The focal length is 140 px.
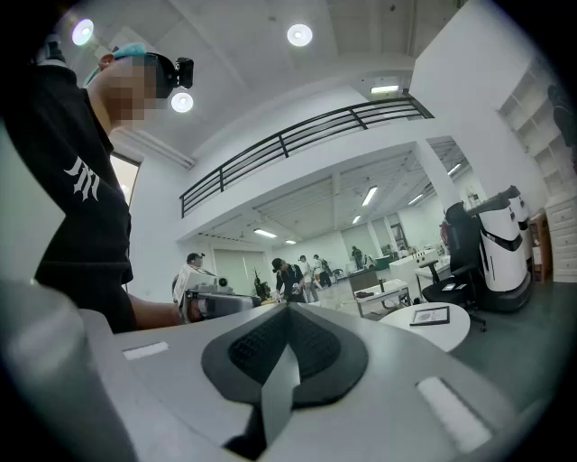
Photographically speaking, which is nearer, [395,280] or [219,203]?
[395,280]

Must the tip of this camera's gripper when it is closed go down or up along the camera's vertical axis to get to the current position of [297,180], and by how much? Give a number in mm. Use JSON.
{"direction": "up", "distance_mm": 859}

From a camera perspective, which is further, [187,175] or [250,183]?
[187,175]

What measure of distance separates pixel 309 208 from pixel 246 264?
130.03 inches

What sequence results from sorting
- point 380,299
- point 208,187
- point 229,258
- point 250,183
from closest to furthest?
point 380,299 → point 250,183 → point 208,187 → point 229,258

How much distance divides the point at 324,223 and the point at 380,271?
3588mm

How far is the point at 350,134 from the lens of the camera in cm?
179.5

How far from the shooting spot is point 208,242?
375.7 centimetres

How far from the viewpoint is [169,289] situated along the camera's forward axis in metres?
2.288

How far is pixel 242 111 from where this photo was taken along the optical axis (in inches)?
109.31

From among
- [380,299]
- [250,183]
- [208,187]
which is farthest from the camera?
[208,187]

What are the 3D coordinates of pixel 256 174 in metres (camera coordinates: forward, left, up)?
(2.217, 0.550, 1.009)

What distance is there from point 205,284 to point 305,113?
11.809 ft

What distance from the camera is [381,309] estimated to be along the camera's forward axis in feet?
5.318

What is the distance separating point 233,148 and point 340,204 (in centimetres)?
340.5

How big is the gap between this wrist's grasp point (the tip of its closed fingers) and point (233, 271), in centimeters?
493.6

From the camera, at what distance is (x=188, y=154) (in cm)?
321.6

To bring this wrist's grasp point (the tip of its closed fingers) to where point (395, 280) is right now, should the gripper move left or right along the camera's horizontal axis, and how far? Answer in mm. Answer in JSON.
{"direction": "right", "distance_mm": 1621}

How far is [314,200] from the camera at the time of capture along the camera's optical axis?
133.23 inches

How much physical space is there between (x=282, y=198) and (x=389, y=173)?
2782 mm

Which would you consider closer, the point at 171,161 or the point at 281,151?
the point at 281,151

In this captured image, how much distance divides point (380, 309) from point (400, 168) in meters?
3.270

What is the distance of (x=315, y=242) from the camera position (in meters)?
6.452

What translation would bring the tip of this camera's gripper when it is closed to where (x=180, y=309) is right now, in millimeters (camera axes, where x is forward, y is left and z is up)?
(79, 183, -82)

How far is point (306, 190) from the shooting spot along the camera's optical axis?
2865mm

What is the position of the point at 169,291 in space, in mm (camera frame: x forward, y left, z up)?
(2291, 2591, -1271)

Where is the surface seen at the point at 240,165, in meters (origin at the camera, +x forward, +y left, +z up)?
(2.627, 1.017, 1.428)
